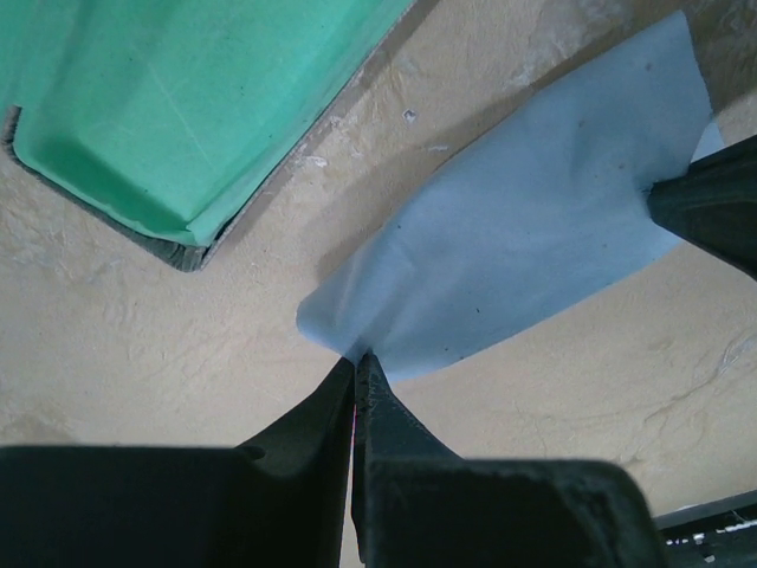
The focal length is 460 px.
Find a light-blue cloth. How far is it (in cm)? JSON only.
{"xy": [532, 219], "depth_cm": 13.5}
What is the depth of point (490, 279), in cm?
14.6
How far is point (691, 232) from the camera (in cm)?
11.2
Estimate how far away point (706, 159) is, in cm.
10.9
